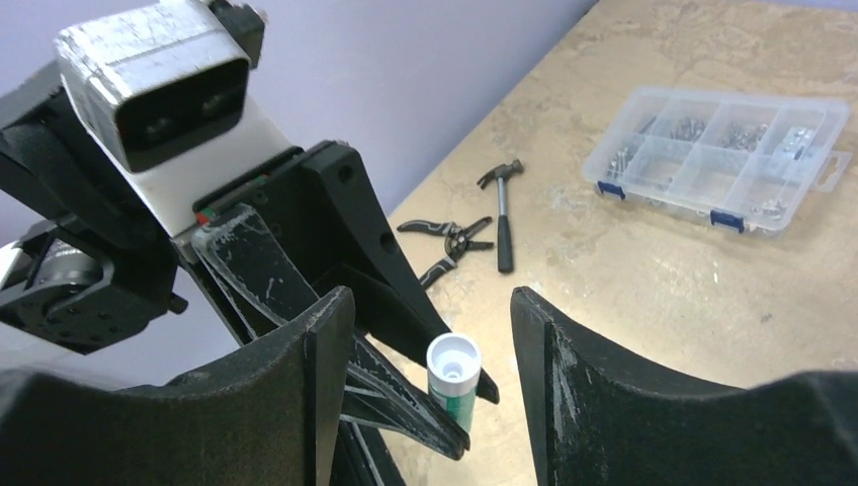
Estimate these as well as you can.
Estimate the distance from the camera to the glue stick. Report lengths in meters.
around 0.159m
